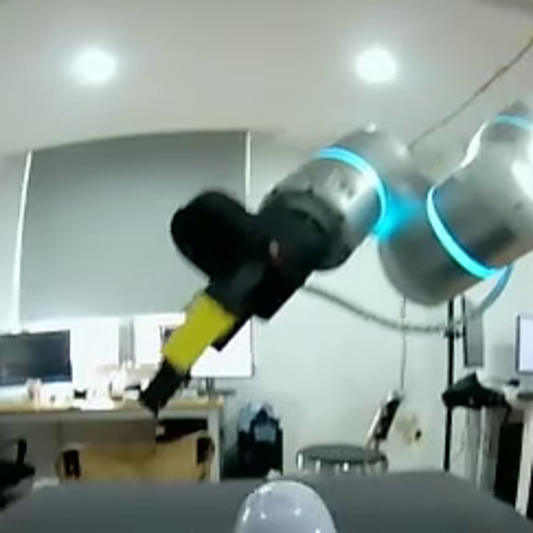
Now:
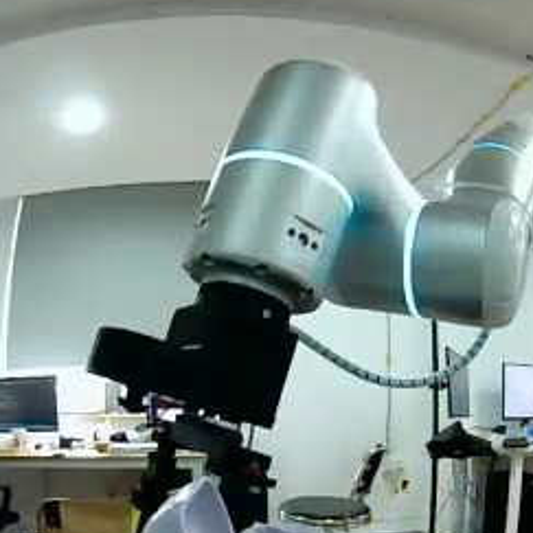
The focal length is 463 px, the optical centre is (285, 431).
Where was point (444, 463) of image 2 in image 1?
[458, 414]
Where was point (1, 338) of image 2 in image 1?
[13, 293]
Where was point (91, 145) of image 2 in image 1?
[102, 97]
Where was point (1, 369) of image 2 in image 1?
[14, 324]
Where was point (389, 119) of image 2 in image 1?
[407, 69]
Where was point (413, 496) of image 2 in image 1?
[427, 447]
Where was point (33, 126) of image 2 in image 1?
[43, 80]
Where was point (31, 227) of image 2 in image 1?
[42, 180]
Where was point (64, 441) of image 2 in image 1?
[79, 393]
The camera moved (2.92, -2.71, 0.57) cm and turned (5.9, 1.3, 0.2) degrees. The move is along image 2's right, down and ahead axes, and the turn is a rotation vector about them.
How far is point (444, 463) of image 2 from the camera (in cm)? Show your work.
Match in image 1: (458, 414)
Lens distortion: too large to triangulate
Estimated depth ~ 291.6 cm
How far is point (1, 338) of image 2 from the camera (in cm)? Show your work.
Match in image 1: (13, 293)
Lens distortion: too large to triangulate
Estimated depth ~ 264.4 cm
